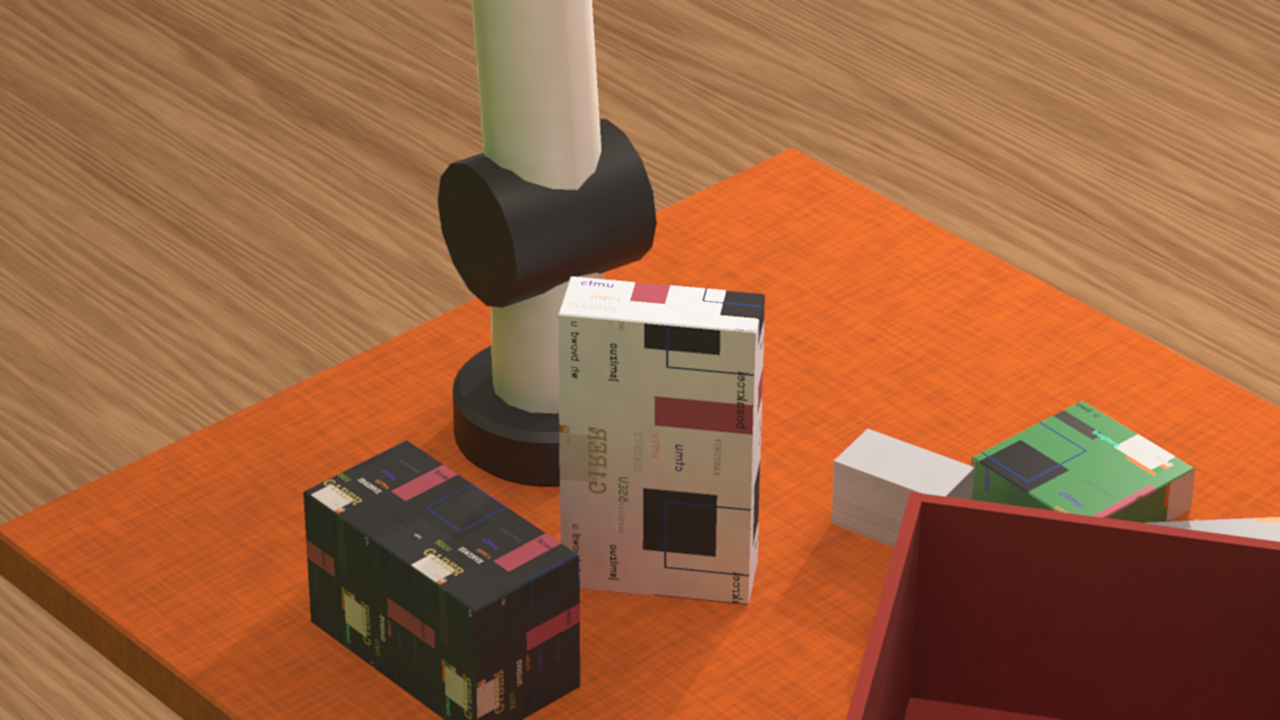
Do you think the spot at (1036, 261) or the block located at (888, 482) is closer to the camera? The block located at (888, 482)
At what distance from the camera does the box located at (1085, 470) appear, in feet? Roughly 6.1ft
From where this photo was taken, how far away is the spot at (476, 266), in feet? Roughly 6.0ft
